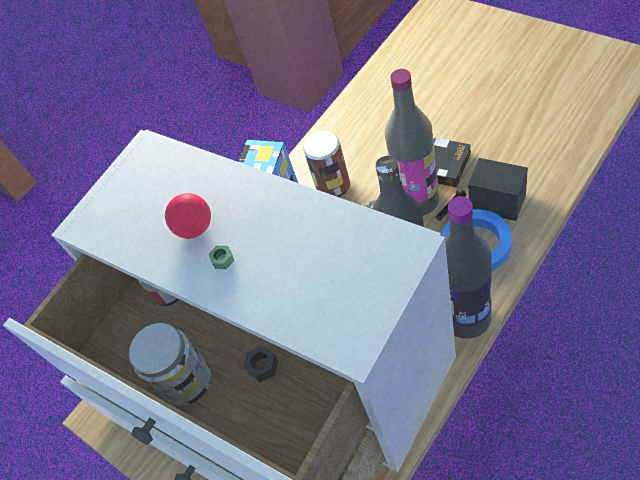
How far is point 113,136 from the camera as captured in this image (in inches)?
99.54

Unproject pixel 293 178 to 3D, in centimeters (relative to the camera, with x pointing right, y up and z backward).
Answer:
(-4.5, 10.4, -118.2)

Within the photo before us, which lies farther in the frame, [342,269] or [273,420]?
[273,420]

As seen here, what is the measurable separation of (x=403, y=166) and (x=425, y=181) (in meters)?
0.06

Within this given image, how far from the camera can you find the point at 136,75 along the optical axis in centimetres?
269.5

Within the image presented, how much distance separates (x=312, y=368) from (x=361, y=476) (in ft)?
0.52

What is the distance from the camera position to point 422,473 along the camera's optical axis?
5.436 ft

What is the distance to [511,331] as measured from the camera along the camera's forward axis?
1.81 meters

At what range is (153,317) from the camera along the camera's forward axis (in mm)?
1015

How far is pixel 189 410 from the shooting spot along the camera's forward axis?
0.92 metres

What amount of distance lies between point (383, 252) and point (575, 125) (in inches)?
25.68

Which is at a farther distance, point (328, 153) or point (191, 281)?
point (328, 153)

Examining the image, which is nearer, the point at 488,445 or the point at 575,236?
the point at 488,445

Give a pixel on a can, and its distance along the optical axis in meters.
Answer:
(327, 163), 1.208 meters

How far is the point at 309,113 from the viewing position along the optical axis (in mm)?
2394

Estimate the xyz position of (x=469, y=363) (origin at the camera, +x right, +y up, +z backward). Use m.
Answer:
(0.229, -0.189, -1.066)

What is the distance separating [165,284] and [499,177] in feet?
1.96

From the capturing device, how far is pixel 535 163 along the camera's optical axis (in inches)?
49.14

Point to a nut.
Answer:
(257,356)
